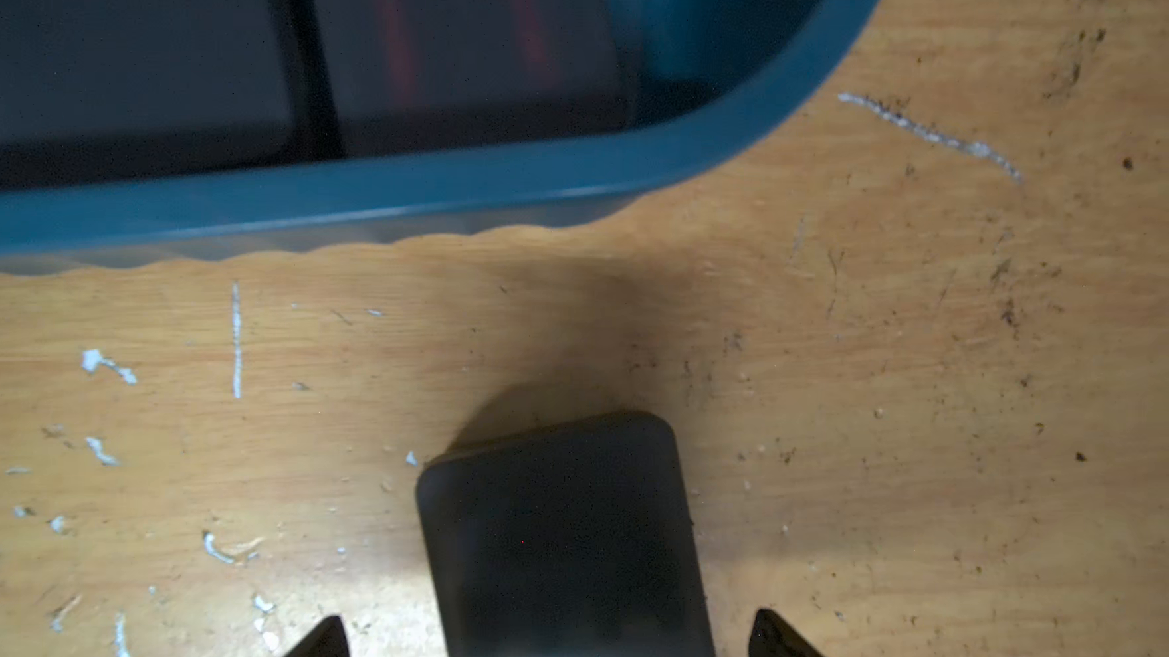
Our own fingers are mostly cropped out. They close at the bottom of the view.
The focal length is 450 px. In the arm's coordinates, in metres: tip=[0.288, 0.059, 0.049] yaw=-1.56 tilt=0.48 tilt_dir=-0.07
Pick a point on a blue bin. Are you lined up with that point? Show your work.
Blue bin: at (6, 232)
Where the gripper would land: (555, 611)
Error right in the picture ≈ -0.085 m
Error up in the picture ≈ 0.071 m
Picture right, in the arm's axes = (cos(yaw), sin(yaw)) = (cos(-1.56), sin(-1.56)) = (0.011, -1.000)
Picture up, in the arm's axes = (-sin(yaw), cos(yaw)) = (1.000, 0.011)
Move = error right × picture right + error up × picture up = -0.085 × (0.011, -1.000) + 0.071 × (1.000, 0.011) = (0.070, 0.086) m
New position = tip + move = (0.288, 0.059) + (0.070, 0.086) = (0.358, 0.145) m
Distance to move = √(0.070² + 0.086²) = 0.111 m
Lined up (within 0.02 m)? 0.111 ≥ 0.02, so no
